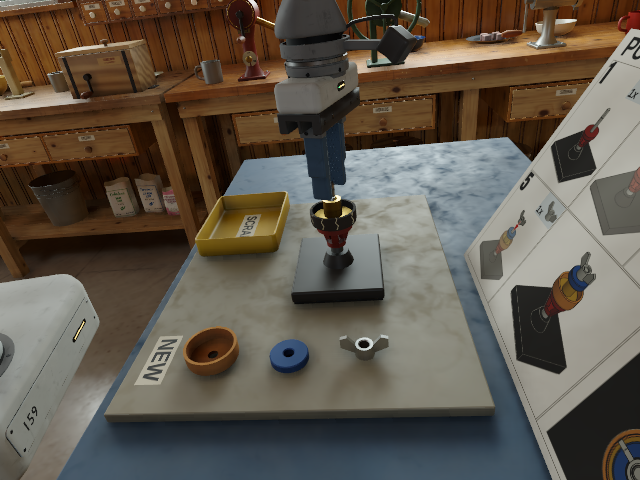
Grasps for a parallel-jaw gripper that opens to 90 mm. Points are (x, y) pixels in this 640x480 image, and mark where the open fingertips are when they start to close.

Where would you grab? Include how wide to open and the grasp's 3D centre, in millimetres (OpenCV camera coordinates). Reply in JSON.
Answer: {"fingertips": [[363, 336], [365, 364]], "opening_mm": 39, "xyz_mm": [45, 111, 442]}

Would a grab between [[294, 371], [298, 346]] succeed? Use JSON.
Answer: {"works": false, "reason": "too_narrow"}

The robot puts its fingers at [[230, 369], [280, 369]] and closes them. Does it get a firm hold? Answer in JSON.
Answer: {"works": false, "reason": "finger_hits_object"}

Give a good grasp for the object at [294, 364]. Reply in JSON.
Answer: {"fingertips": [[260, 365], [318, 351]]}

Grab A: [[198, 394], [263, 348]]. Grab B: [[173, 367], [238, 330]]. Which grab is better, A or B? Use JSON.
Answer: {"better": "B", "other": "slips"}

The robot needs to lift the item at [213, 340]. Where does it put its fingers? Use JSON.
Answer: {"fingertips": [[176, 368], [248, 341]]}

